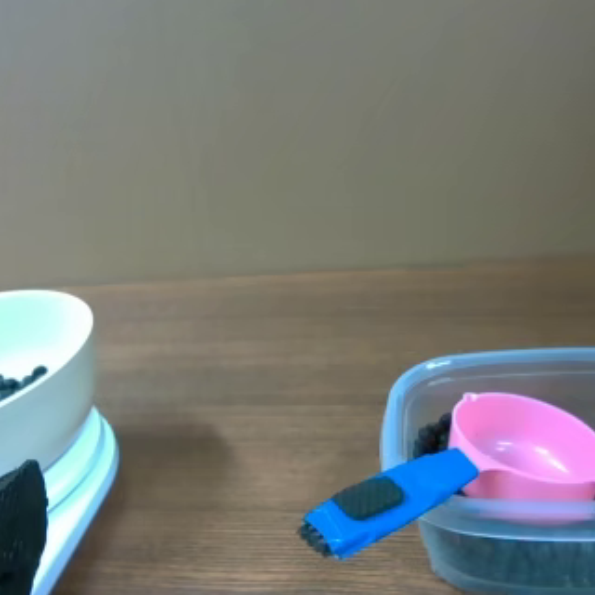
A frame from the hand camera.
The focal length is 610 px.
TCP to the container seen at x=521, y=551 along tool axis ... 11cm
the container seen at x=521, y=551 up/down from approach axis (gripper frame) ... down 13cm
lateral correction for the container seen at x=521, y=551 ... right
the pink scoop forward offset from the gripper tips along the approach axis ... 17cm
